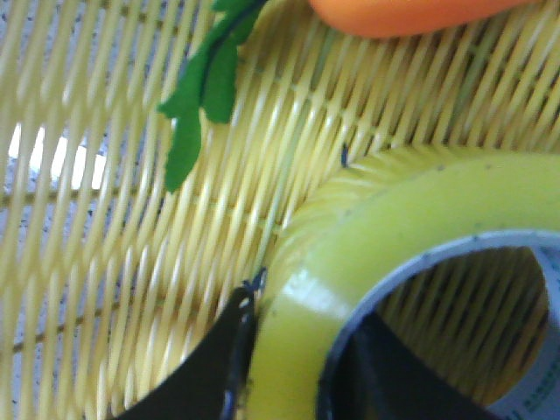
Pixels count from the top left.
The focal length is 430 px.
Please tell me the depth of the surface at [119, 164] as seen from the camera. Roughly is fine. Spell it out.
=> Thirteen centimetres.
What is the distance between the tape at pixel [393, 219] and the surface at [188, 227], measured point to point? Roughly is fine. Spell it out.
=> Eight centimetres.
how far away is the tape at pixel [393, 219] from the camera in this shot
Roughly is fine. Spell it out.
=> Eight centimetres.
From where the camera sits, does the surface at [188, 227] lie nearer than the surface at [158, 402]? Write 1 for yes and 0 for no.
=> 0
